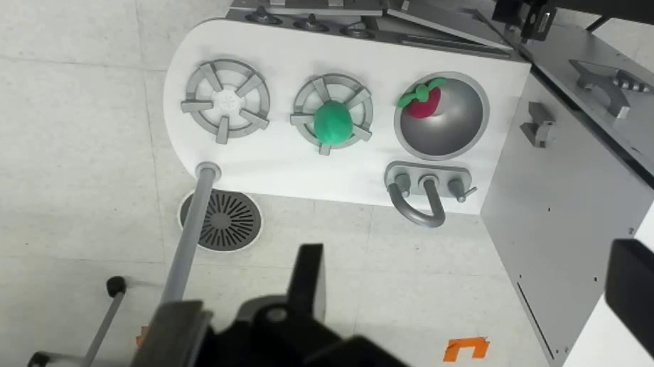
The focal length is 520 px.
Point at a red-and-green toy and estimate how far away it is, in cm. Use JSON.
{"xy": [422, 105], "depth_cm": 87.9}
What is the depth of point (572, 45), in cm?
100.3
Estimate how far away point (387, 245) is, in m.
1.517
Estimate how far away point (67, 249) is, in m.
1.557
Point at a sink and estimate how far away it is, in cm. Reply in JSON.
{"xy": [458, 123], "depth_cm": 91.0}
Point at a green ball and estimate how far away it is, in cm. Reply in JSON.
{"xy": [332, 123], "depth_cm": 82.0}
